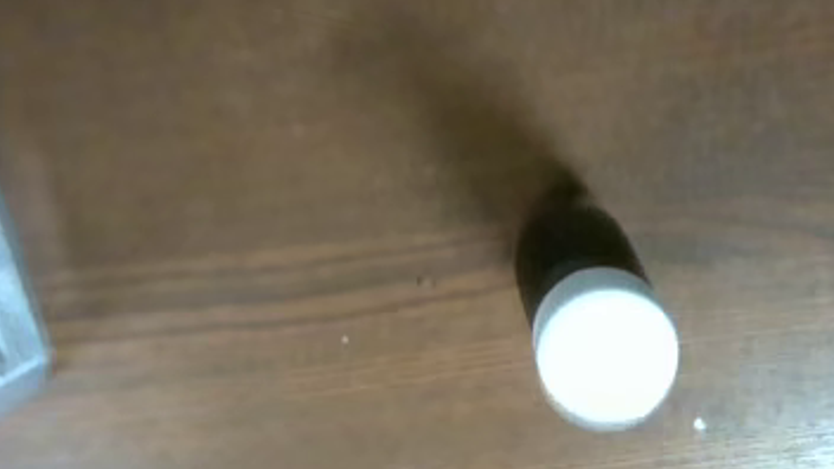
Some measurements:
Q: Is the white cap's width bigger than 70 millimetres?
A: no
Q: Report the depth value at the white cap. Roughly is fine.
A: Around 159 millimetres.
